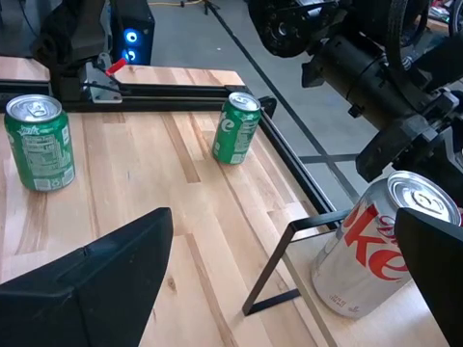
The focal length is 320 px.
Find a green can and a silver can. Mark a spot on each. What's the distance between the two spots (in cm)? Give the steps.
Green can: at (36, 116), depth ≈ 35.6 cm
Silver can: at (359, 271), depth ≈ 22.5 cm
Offset across the image ≈ 35.6 cm
Depth offset = 35.6 − 22.5 = 13.1 cm
Straight-line distance = √(offset across the image² + depth offset²) = √(35.6² + 13.1²) = 37.9 cm
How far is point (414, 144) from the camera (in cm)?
23.3
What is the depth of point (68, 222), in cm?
40.6
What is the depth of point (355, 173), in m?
2.11
